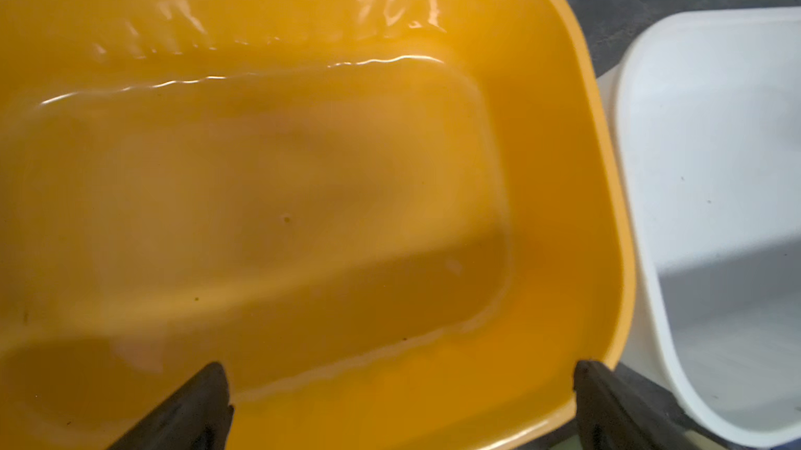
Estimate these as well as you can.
Side of the gripper the white storage box at (749, 104) is on (as seen in the image): right
Answer: to be horizontally centred in the photo, the yellow bin at (258, 150) moves right.
the depth move for the white storage box at (749, 104) to reach the yellow bin at (258, 150), relative to the camera, is closer
